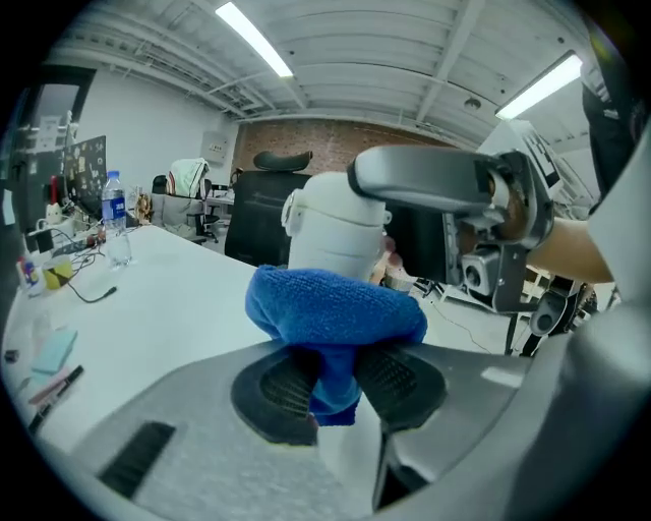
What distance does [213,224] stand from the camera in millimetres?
2494

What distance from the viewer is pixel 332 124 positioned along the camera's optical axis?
226.4cm

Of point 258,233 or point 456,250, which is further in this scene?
point 258,233

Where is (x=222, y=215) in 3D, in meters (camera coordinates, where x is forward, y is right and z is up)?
(2.717, -2.182, 0.877)

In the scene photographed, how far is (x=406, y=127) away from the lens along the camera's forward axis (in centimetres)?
193.6

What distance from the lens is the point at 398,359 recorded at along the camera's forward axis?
6.9cm

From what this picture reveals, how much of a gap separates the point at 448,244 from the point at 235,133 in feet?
13.995

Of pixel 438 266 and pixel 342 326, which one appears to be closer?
pixel 342 326

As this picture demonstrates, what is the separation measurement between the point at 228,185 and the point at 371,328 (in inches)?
156.82

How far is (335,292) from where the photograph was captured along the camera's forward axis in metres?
0.070

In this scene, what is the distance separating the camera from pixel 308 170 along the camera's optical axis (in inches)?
101.31

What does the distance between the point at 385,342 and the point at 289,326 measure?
0.167ft

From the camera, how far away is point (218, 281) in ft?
0.961

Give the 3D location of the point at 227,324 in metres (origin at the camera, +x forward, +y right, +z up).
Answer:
(0.208, -0.162, -0.105)

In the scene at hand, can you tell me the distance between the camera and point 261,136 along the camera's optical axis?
2.532 metres

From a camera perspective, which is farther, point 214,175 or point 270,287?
point 214,175

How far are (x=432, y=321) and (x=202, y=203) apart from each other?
9.327 ft
